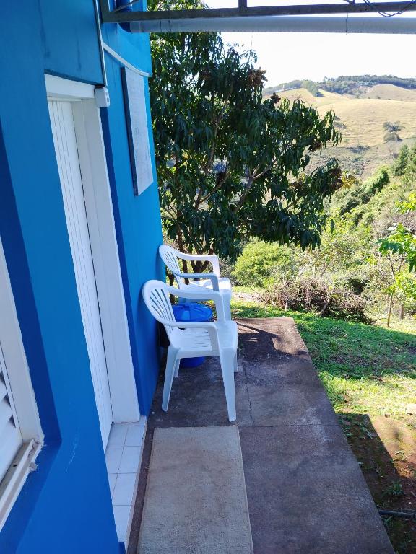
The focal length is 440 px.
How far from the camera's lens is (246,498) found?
2596mm

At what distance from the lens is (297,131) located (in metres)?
5.26

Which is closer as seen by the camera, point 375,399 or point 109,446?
point 109,446

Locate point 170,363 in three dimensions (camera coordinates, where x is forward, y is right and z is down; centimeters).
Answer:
(336, -28, 66)

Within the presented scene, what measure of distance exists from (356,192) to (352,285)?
13.9 metres

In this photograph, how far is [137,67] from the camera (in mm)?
3746

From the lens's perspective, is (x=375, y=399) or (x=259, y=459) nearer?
(x=259, y=459)

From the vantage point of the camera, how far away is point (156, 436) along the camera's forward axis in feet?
10.3

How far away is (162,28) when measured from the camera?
303 centimetres

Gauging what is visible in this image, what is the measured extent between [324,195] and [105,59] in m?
3.66

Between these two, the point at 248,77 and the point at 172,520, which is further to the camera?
the point at 248,77

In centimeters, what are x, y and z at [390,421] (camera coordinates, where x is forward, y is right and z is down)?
(365, 152, 121)

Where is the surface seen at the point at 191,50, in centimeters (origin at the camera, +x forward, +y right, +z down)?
(509, -20, -262)

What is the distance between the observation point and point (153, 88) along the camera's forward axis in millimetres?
4844

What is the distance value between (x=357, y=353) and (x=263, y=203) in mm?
2200

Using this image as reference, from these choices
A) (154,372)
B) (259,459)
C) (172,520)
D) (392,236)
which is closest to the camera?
(172,520)

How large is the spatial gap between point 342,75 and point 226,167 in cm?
4401

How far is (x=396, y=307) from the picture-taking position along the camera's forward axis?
9.89 m

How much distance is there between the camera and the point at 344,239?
1031 cm

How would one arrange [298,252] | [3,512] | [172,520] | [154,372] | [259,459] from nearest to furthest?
[3,512]
[172,520]
[259,459]
[154,372]
[298,252]

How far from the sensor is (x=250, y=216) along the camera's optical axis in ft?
18.7

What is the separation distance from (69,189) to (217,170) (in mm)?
3614

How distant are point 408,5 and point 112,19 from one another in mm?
1689
